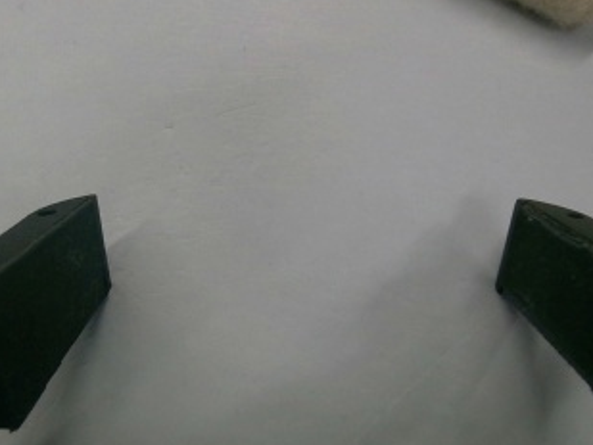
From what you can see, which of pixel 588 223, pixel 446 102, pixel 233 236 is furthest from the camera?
pixel 446 102

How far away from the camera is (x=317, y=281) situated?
0.102 m

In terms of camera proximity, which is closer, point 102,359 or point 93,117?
point 102,359

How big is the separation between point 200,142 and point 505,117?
9.0cm

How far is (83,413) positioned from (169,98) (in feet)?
0.278

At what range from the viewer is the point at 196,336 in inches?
3.70

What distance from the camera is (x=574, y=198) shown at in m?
0.117

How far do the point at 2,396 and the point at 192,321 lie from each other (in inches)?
1.65

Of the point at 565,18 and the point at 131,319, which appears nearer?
the point at 131,319

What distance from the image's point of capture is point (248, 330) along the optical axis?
9.6 centimetres

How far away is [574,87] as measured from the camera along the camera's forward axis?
134 mm

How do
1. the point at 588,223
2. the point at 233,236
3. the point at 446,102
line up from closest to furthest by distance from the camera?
the point at 588,223 < the point at 233,236 < the point at 446,102

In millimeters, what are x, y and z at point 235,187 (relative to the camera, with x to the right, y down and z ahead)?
(-17, -9, 110)

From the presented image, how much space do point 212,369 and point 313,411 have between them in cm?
2.4

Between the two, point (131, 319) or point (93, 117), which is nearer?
point (131, 319)

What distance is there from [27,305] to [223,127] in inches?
2.80

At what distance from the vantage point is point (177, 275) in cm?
10.0

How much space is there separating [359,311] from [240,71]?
0.259ft

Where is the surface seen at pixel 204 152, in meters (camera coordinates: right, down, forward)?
(-0.026, -0.019, 0.114)

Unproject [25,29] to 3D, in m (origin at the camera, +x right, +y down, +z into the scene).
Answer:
(-0.086, -0.061, 0.127)

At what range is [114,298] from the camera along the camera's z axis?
0.096 meters

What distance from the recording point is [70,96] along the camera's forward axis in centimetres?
11.8

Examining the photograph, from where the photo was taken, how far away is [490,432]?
3.58 inches
